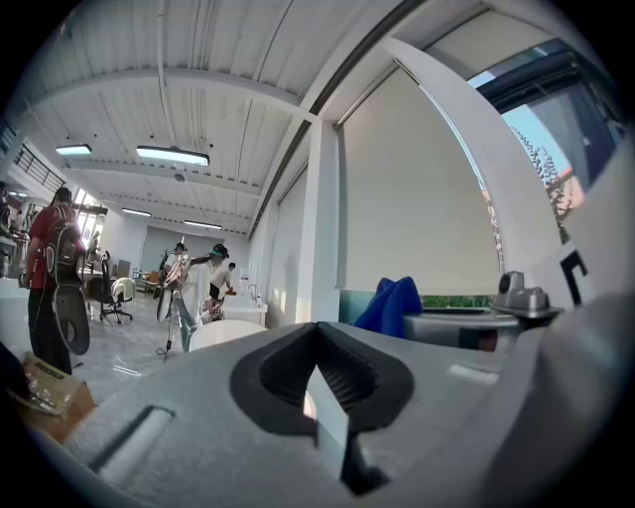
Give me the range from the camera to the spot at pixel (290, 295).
1.64 meters

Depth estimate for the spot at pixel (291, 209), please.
2.18 meters

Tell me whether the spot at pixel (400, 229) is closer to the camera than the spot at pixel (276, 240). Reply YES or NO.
YES

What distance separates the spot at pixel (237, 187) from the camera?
2.65 meters

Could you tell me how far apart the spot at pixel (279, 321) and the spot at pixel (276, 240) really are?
1.40 meters

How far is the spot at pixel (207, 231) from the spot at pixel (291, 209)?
3.31 meters

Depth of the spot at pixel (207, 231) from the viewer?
3.86 meters

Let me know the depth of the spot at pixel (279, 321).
1.77 meters

